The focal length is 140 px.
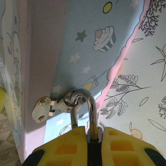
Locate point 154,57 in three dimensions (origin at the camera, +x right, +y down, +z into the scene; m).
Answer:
(0.048, -0.017, 0.087)

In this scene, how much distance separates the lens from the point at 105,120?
13.8 centimetres

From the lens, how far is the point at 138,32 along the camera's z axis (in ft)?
0.31

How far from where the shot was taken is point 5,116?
72.7 centimetres

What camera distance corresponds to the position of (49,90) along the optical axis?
0.09 m

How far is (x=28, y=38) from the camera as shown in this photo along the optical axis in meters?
0.06

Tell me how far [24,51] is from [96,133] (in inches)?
2.39

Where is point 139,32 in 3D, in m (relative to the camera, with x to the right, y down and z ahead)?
(0.040, -0.036, 0.093)

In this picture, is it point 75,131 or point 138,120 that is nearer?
point 75,131

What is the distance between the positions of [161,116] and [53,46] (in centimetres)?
8.3

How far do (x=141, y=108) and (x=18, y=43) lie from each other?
9.3 cm

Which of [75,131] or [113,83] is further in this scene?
[113,83]

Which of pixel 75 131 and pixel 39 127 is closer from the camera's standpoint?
pixel 75 131

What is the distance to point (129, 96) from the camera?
0.11 m

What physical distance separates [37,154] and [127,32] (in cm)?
9.1

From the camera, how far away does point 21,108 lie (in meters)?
0.10

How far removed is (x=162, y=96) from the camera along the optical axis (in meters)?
0.09
